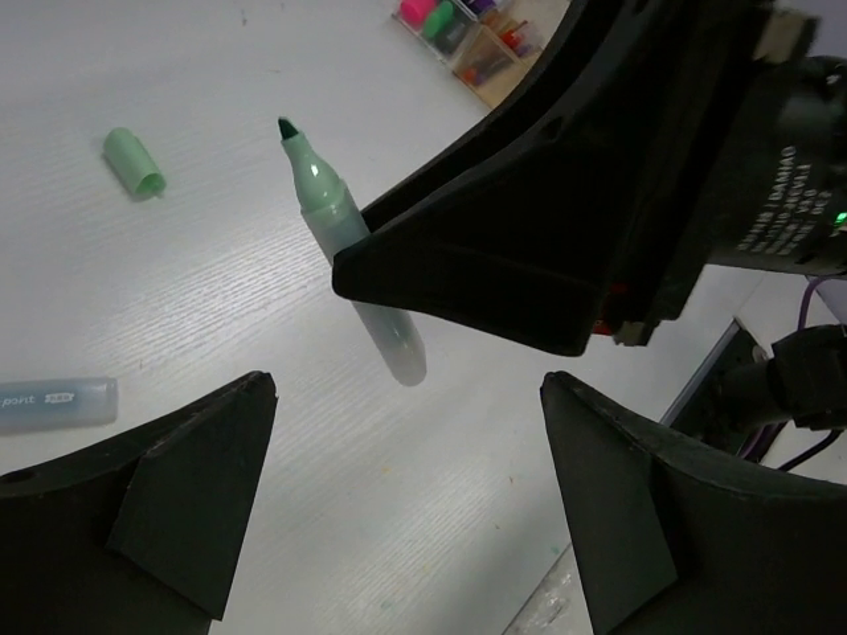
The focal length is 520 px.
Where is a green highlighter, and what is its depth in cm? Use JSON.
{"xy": [331, 212], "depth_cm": 14.7}
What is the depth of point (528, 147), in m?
0.13
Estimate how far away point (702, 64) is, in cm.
10.6
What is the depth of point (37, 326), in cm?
29.1
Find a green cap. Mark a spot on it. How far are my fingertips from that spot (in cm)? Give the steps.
Where the fingertips would meet: pixel (407, 381), depth ≈ 14.9 cm
Green cap: pixel (127, 158), depth ≈ 32.8 cm
Ahead = object depth − fingertip depth = 32.8 − 14.9 = 17.9 cm
Right of the fingertips ≈ -18.6 cm
Down from the fingertips ≈ -12.3 cm
Total distance = √(ahead² + right² + down²) = √(17.9² + (-18.6)² + (-12.3)²) = 28.6 cm
